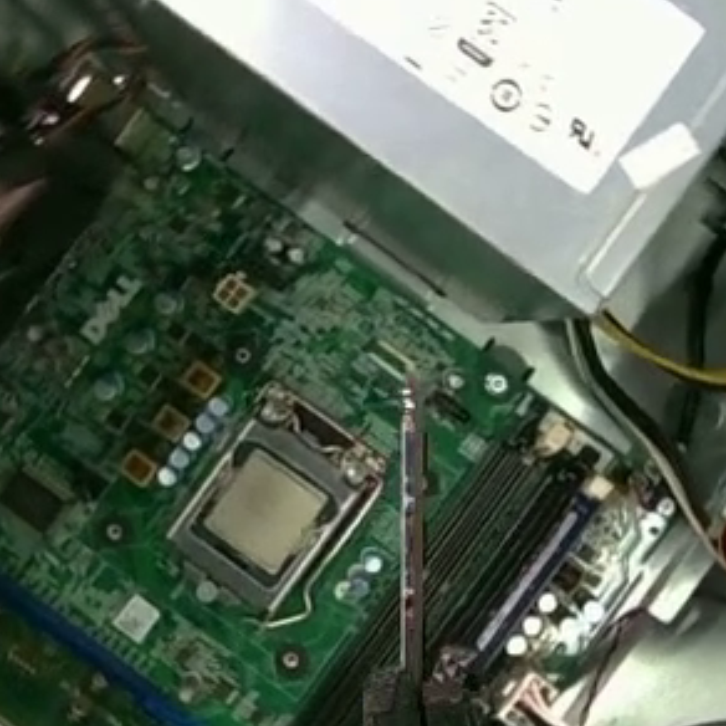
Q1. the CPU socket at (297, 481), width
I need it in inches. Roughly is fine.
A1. 2 in

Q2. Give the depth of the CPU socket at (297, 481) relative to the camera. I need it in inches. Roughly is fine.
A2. 13 in

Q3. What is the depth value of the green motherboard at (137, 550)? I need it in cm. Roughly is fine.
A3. 34 cm

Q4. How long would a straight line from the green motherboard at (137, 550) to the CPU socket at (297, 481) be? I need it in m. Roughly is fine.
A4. 0.06 m

